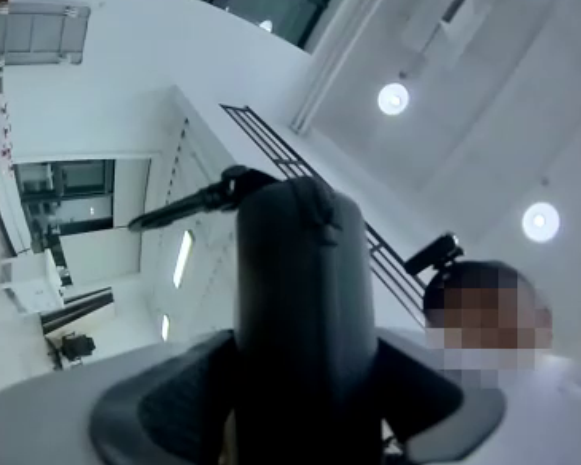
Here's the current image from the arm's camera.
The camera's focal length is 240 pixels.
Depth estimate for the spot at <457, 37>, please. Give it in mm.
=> 2379
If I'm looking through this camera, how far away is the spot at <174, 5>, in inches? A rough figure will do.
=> 74
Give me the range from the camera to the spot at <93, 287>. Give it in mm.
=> 4084
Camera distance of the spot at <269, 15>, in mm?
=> 2770
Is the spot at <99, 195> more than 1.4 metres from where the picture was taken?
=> yes
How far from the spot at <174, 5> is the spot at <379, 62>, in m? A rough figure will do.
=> 3.06
